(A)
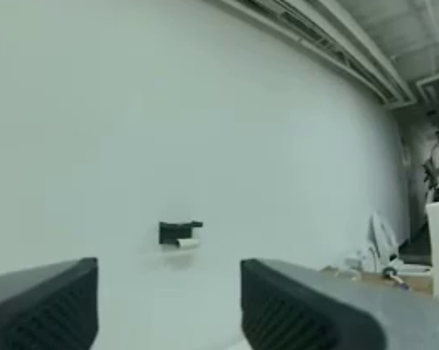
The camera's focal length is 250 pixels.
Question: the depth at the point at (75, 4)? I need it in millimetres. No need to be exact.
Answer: About 861 millimeters.

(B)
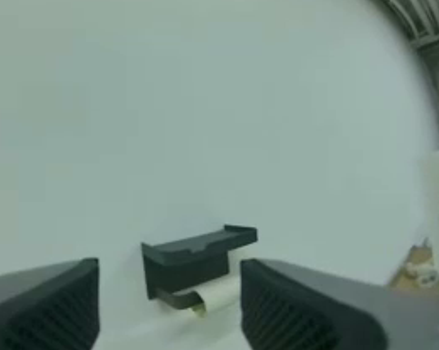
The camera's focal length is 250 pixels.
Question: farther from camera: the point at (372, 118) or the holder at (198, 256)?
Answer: The more distant is the point at (372, 118).

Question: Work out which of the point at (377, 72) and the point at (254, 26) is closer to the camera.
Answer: The point at (254, 26), I think.

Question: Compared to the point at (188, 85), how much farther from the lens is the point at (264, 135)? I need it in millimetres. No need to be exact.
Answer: 121 millimeters, approximately.

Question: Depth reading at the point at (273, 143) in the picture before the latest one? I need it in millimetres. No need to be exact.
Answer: It's about 1630 millimeters away.

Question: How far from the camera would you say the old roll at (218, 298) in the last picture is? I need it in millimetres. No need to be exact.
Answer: It's 358 millimeters away.

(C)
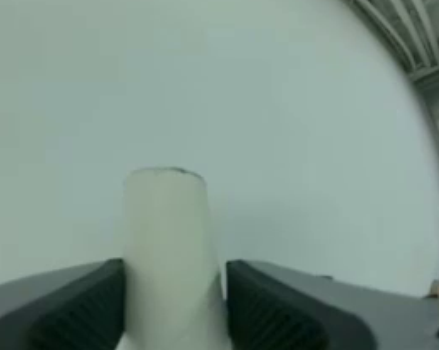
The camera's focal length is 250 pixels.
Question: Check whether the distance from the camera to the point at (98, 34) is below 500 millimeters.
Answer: yes

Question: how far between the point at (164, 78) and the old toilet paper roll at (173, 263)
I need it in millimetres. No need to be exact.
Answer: Roughly 275 millimeters.

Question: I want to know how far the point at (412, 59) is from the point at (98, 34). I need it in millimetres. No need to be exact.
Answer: Estimated: 3604 millimeters.

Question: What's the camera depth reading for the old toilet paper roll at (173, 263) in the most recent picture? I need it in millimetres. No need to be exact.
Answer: 109 millimeters, roughly.

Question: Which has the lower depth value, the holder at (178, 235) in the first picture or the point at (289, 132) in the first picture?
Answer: The holder at (178, 235) in the first picture, I think.

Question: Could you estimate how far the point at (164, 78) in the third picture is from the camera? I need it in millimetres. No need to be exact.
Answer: 319 millimeters from the camera.

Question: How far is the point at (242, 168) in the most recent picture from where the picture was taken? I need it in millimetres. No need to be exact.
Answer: Close to 374 millimeters.

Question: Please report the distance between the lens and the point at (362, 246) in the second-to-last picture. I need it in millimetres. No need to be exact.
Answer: It's 872 millimeters away.

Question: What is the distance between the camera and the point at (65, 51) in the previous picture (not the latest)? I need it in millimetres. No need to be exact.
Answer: It's 338 millimeters away.

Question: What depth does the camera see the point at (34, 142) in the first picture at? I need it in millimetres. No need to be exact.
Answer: 765 millimeters or so.

